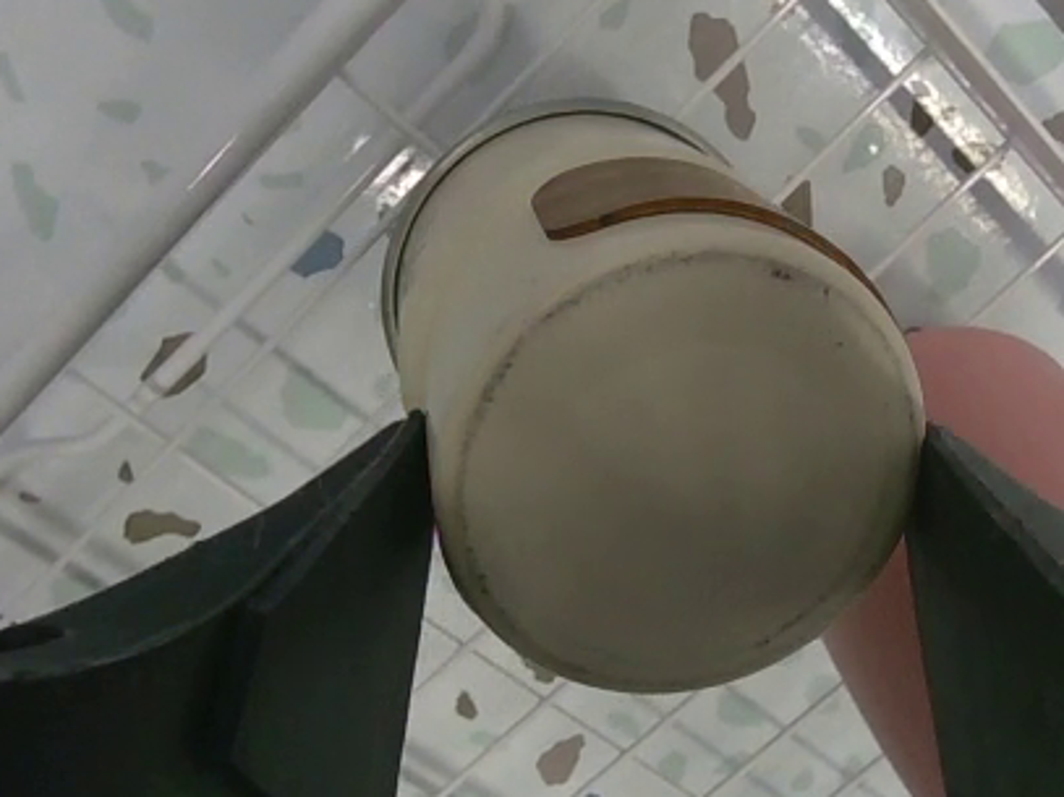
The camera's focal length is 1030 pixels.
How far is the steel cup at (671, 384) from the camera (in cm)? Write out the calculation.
True span ≈ 6.0 cm
Endpoints: (429, 450), (896, 324)
Span in the image = √((896 - 429)² + (450 - 324)²) = 484 px
Distance = focal length · true span / span in the image = 1030 · 6.0 / 484 = 12.8 cm
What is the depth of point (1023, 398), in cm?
18.9
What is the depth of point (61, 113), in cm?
22.9
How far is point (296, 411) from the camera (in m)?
0.262
